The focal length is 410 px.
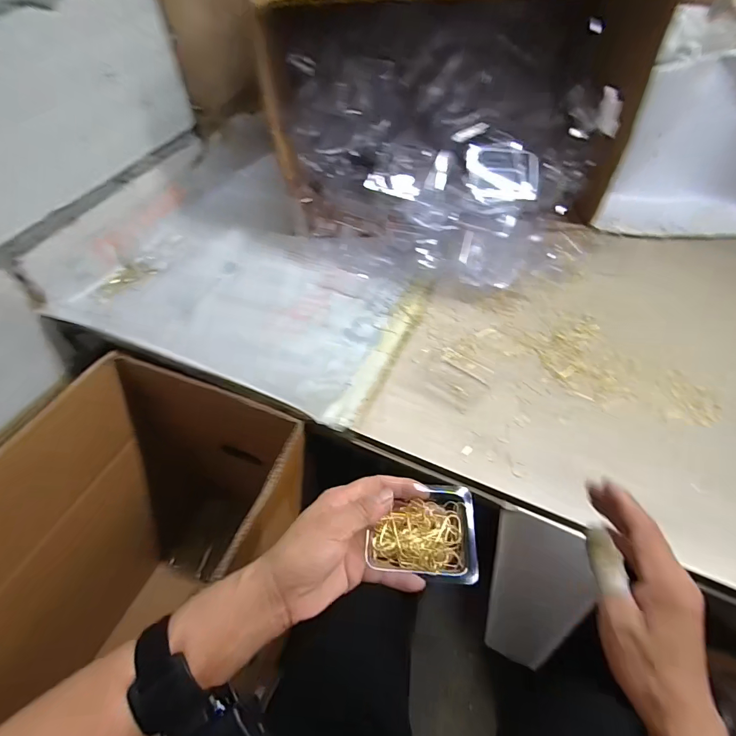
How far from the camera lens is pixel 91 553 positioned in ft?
2.062

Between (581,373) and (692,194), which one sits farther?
(692,194)

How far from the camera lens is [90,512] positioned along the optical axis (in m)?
0.618

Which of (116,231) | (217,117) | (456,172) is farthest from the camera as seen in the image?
(217,117)

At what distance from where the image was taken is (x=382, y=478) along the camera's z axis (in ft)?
1.138

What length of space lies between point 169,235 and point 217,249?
94 millimetres

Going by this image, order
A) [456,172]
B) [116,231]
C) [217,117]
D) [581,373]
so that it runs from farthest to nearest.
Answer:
1. [217,117]
2. [116,231]
3. [456,172]
4. [581,373]

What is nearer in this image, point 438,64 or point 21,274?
point 21,274

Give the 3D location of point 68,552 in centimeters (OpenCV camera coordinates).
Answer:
(-44.2, 27.2, 59.7)

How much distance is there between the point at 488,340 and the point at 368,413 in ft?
0.698

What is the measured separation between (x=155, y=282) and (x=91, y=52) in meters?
0.303

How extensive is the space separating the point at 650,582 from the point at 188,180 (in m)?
0.861

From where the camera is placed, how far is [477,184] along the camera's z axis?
585mm

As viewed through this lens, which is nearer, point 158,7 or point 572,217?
point 158,7

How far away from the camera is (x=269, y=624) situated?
278mm

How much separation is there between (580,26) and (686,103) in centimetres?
24.1

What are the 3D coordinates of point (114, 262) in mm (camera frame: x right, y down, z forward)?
(-413, -172, 660)

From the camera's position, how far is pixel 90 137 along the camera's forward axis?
57.0cm

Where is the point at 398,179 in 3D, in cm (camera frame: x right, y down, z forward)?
(4.7, -29.2, 62.7)

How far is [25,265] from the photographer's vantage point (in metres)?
0.544

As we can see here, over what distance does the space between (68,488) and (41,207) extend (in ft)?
1.282

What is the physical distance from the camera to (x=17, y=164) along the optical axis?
1.669 feet

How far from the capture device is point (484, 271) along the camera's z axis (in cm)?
63.8
